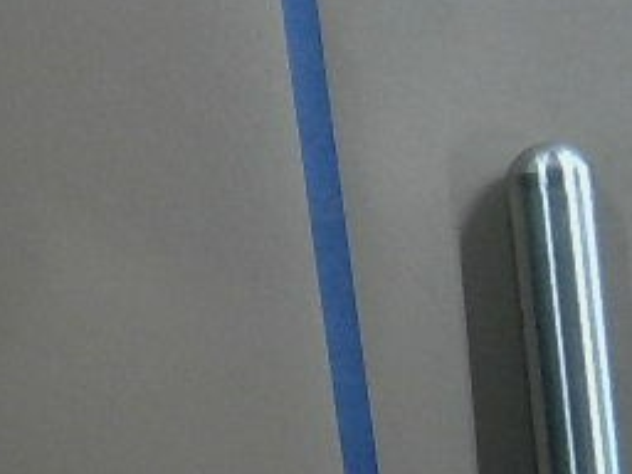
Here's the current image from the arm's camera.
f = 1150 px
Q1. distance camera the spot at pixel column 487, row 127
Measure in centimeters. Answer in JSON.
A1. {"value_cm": 33.0}

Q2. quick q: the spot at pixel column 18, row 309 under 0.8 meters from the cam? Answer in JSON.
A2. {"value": true}

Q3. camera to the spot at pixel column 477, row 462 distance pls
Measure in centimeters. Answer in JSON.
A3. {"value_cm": 32.9}

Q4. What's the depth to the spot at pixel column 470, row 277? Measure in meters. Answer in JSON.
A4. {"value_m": 0.329}

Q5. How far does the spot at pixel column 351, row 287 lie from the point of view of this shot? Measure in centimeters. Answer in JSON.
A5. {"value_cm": 32.6}

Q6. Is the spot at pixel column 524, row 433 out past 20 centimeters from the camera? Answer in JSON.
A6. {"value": true}

